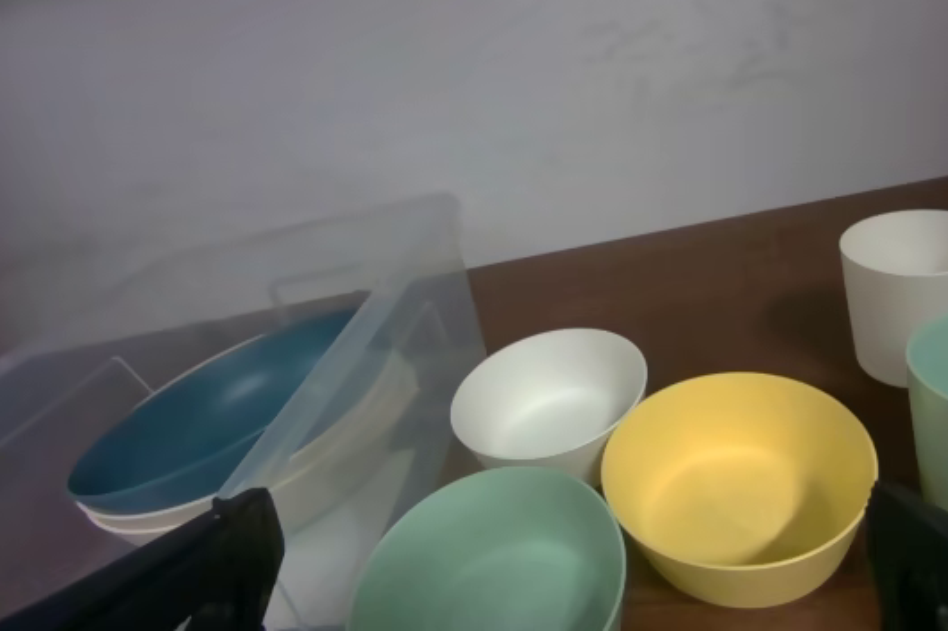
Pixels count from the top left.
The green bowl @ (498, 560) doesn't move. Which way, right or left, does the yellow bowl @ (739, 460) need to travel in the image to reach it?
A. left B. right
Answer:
A
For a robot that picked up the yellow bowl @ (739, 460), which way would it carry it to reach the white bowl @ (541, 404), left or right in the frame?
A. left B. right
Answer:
A
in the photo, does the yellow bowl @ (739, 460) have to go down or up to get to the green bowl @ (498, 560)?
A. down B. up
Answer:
A
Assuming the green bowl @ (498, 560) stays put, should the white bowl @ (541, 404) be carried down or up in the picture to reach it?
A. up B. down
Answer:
B
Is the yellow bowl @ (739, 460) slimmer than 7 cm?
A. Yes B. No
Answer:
B
